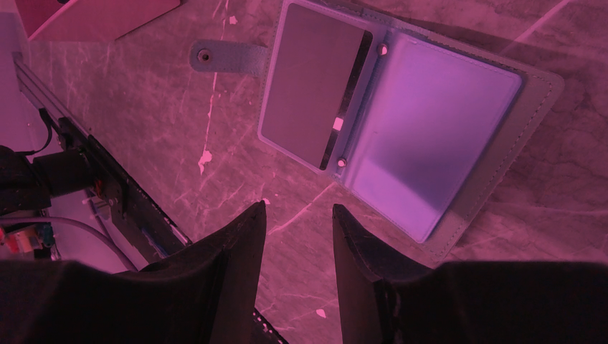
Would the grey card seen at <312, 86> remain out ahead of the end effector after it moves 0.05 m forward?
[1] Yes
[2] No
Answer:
1
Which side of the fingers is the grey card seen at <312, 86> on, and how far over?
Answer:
Right: 0.007 m
